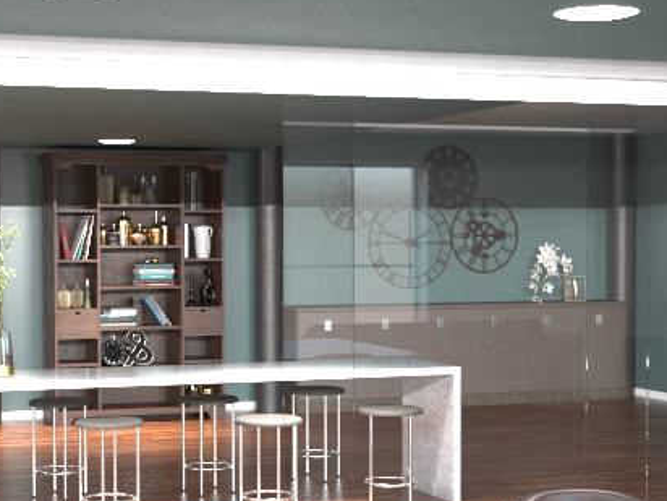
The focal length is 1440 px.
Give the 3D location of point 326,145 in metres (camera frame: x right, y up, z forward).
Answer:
(-0.03, 0.38, 5.27)

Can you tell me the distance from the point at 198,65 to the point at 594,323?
6.18ft

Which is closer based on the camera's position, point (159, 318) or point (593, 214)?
point (593, 214)

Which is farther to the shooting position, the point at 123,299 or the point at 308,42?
the point at 123,299

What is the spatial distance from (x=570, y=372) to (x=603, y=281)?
38cm

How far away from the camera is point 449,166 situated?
546 centimetres

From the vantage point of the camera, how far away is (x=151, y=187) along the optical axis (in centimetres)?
1073

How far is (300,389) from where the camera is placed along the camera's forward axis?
524 centimetres

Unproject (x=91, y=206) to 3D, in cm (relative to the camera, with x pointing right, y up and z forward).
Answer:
(-179, 32, 1052)

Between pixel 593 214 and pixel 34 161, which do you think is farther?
pixel 34 161

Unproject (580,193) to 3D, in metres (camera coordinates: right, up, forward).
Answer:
(0.96, 0.22, 5.68)

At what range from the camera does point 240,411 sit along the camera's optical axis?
1124cm

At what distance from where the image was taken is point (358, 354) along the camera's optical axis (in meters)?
5.32

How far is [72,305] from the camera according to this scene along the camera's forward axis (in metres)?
10.5

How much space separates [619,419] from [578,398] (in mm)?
205

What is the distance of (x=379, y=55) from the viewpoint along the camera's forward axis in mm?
5244

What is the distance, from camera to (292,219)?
5.23 meters

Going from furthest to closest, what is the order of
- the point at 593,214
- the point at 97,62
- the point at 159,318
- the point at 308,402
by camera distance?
the point at 159,318 → the point at 593,214 → the point at 308,402 → the point at 97,62

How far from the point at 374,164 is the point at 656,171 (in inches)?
48.1

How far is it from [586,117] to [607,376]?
1020 millimetres

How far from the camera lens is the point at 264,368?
723cm

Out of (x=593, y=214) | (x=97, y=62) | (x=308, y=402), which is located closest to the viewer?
(x=97, y=62)

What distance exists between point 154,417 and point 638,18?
22.9ft
